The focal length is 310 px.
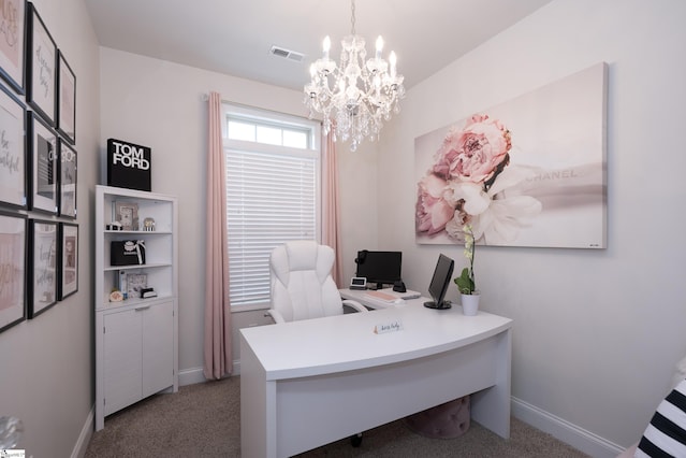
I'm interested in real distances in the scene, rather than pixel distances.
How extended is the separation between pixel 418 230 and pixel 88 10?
3.11m

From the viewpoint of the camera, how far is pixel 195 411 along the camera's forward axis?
2376mm

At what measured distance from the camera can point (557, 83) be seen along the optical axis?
203cm

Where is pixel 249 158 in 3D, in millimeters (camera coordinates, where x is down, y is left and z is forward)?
(-716, 949, 3195)

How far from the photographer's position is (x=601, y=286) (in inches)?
73.0

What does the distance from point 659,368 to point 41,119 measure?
3.17m

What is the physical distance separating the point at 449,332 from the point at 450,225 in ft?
4.20

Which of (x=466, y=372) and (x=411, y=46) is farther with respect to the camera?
(x=411, y=46)

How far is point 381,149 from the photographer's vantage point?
381cm

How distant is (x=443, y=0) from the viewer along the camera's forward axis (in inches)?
82.0

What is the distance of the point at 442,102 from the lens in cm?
294

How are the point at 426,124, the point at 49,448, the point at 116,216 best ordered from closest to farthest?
the point at 49,448 → the point at 116,216 → the point at 426,124

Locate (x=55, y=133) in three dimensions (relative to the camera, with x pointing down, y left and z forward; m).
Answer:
(-0.45, 1.36, 1.49)

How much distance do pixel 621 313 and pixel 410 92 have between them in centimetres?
263

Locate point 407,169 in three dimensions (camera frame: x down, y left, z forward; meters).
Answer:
(-0.64, -0.70, 3.39)

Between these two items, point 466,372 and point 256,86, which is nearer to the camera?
point 466,372

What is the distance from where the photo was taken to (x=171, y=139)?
286 centimetres

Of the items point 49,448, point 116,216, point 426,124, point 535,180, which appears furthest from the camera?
point 426,124

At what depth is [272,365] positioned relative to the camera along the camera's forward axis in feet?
4.23

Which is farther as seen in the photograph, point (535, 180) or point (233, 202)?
point (233, 202)

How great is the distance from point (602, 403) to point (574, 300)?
0.60 m

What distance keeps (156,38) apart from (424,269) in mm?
3069

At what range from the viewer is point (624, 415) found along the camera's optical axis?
1.76 meters
